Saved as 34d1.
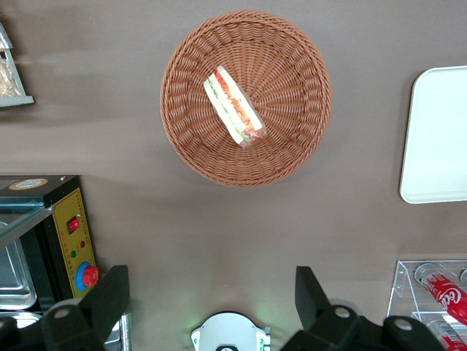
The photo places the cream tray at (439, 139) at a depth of 55.4 centimetres.
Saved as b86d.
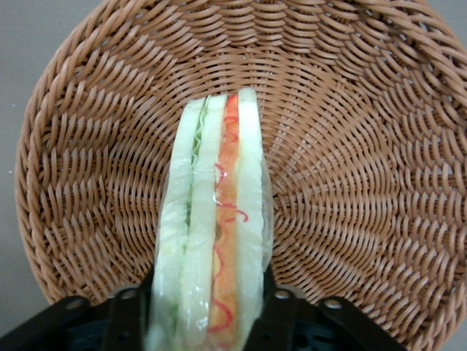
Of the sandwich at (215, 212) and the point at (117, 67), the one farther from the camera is the point at (117, 67).
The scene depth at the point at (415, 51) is 15.2 centimetres.
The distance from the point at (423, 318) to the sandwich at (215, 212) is 16.1 centimetres.
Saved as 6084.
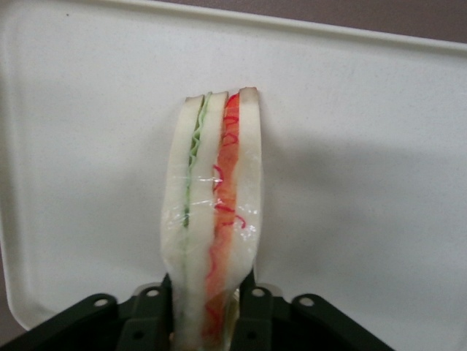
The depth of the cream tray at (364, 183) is 19.1 centimetres.
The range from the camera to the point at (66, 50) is 18.3 centimetres.
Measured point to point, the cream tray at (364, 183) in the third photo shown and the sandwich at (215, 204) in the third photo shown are 11.8 centimetres apart.
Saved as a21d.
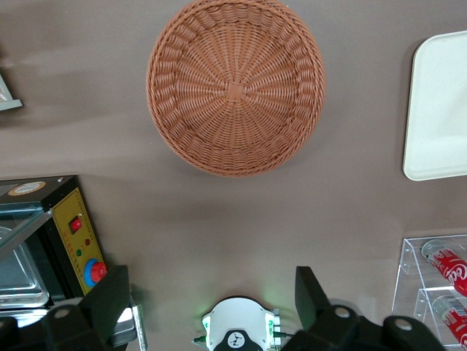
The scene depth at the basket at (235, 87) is 50.4 centimetres.
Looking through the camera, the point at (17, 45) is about 49.3 centimetres away.
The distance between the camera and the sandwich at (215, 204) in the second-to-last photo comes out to 12.4 centimetres.
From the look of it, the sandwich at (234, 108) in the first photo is 44.5 centimetres from the camera.
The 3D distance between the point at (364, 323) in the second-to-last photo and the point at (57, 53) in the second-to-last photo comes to 29.7 centimetres.
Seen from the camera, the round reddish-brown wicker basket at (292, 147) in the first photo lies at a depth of 53.7 centimetres.
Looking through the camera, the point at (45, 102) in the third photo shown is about 19.4 centimetres away.
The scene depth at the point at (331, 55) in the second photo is 18.3 centimetres.
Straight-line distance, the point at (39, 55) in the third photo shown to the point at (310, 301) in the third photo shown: 21.7 centimetres.
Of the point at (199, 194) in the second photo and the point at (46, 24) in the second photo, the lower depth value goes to the point at (199, 194) in the second photo.
